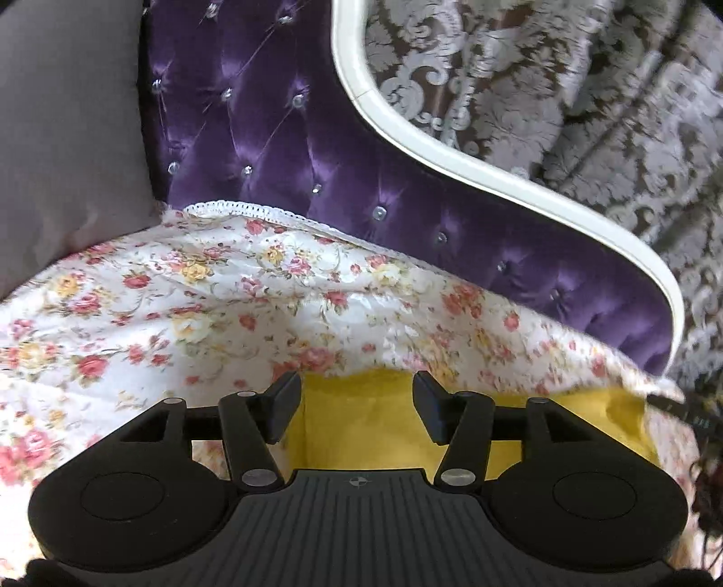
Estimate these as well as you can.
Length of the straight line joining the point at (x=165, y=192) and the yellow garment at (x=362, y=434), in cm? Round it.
40 centimetres
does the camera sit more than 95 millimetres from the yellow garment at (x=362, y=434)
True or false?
True
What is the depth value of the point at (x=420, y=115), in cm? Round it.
41 centimetres
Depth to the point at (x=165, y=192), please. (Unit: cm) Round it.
39 centimetres
